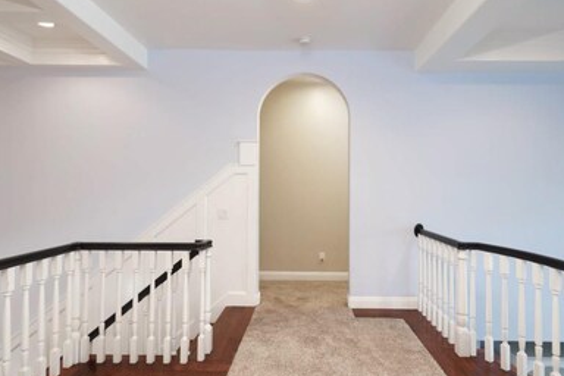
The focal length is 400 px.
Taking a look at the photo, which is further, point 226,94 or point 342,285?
point 342,285

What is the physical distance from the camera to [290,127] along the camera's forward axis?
5770mm

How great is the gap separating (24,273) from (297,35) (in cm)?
297

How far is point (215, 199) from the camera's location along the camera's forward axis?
4314 millimetres

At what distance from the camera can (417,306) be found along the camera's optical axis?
161 inches

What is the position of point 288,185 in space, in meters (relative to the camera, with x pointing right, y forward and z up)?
(0.11, 5.81, 0.03)

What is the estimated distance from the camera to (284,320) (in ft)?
12.3

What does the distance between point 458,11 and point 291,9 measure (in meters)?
1.31

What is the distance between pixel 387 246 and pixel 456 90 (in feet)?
6.03

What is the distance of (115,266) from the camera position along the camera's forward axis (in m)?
2.96

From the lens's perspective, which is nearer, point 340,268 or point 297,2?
point 297,2

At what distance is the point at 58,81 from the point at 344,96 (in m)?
3.10

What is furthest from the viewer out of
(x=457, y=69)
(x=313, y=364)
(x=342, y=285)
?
(x=342, y=285)

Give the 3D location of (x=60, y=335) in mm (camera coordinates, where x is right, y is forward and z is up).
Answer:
(-1542, 2876, -1037)

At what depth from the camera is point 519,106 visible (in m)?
4.22

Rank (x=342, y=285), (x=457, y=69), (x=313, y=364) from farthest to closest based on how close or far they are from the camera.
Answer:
(x=342, y=285) > (x=457, y=69) > (x=313, y=364)

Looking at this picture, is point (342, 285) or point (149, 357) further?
point (342, 285)

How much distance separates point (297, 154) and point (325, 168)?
0.45 m

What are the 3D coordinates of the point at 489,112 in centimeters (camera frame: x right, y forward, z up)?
(225, 423, 82)

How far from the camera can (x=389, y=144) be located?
429 cm

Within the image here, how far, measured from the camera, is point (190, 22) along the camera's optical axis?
3642mm

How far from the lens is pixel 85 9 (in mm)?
3158

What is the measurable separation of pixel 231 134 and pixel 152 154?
34.9 inches
